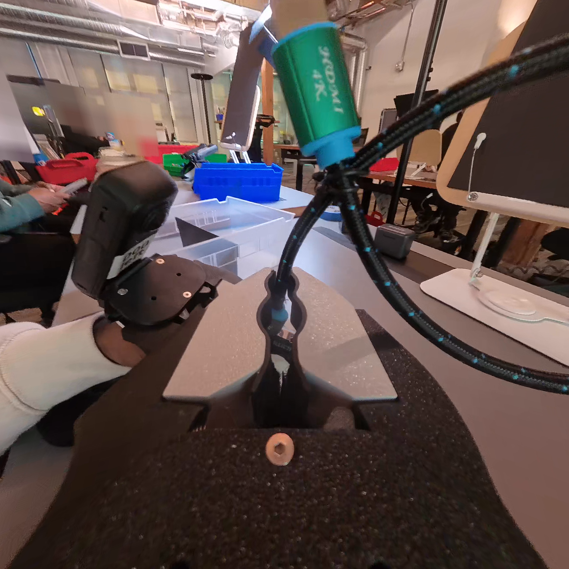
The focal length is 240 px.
closer to viewer the spot at pixel column 242, row 319 vs the spot at pixel column 493, row 28:
the spot at pixel column 242, row 319
measured depth of the spot at pixel column 59, row 283:
867mm
the spot at pixel column 355, row 4 vs the spot at pixel column 298, row 244 closest:
the spot at pixel column 298, row 244
the spot at pixel column 156, row 390 or the spot at pixel column 369, row 119 nearer camera:
the spot at pixel column 156, row 390
point-to-point distance the spot at pixel column 493, row 28–the spot at pixel column 156, row 390:
5561mm
